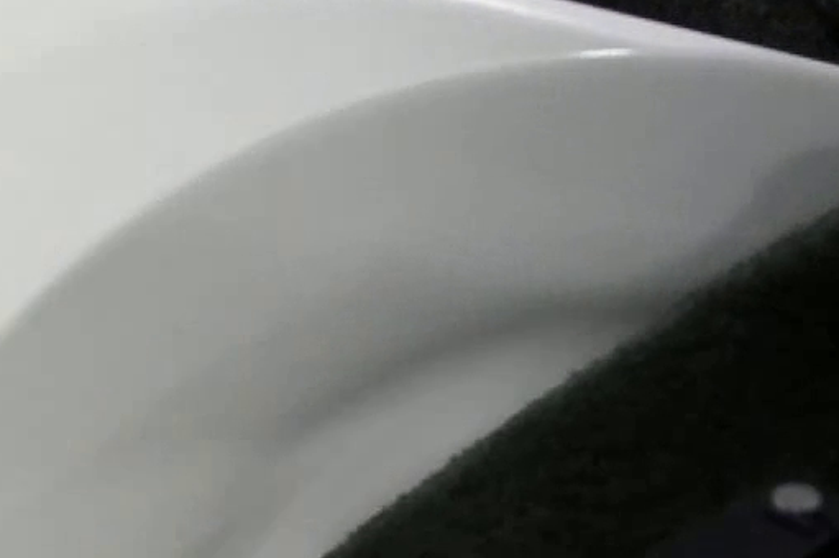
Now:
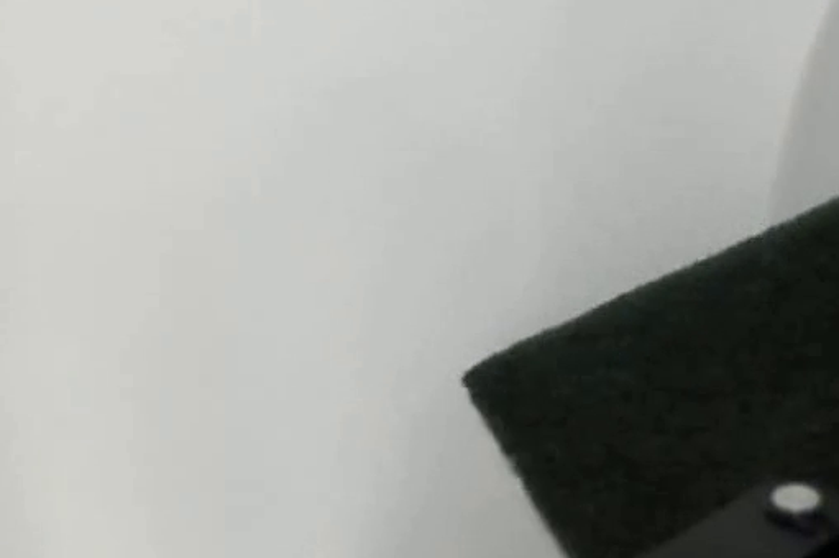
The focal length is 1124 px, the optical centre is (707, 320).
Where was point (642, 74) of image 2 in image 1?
out of view
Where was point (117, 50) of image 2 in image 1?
out of view
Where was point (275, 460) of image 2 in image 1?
out of view
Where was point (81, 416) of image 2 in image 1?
out of view
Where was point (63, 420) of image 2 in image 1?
out of view
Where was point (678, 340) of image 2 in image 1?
moved
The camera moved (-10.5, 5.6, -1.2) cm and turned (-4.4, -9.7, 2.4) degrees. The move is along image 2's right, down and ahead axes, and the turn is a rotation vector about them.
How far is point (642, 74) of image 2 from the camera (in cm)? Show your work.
Same point in image 1: out of view, so can't triangulate
Estimated depth ≈ 20.5 cm
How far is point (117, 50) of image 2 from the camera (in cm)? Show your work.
Same point in image 1: out of view, so can't triangulate
Estimated depth ≈ 20.9 cm
